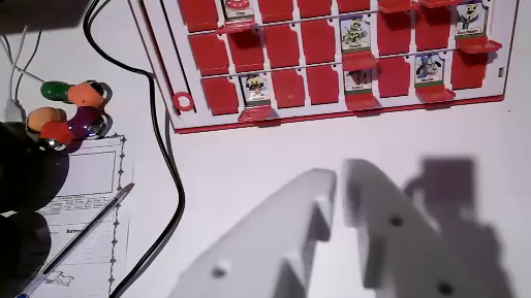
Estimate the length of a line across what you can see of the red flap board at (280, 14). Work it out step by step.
Real span: about 30.8 cm
Endpoints: (135, 14), (516, 14)
Span in pixels = 516 - 135 = 381 px
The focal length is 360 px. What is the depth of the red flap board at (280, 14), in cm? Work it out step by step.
Distance from the camera = focal length * real span / span in pixels = 360 * 30.8 / 381 = 29.1 cm
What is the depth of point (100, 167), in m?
0.353
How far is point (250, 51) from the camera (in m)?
0.308
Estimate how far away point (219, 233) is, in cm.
32.3
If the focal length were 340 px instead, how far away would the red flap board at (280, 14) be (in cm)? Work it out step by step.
Distance from the camera = focal length * real span / span in pixels = 340 * 30.8 / 381 = 27.5 cm
